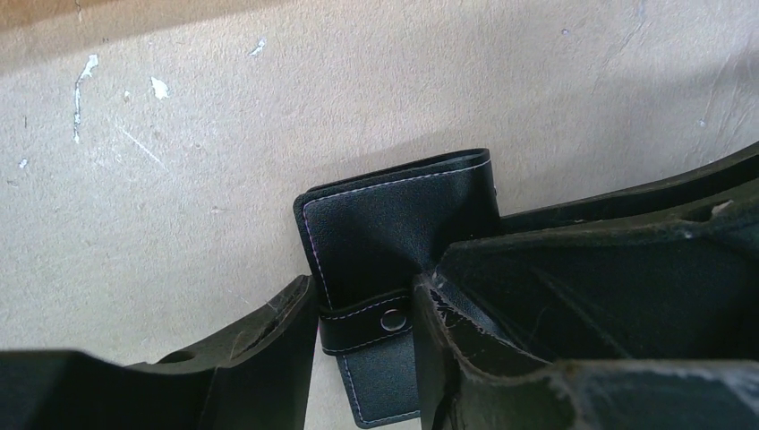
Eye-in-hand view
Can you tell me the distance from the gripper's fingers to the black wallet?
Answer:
2.6 cm
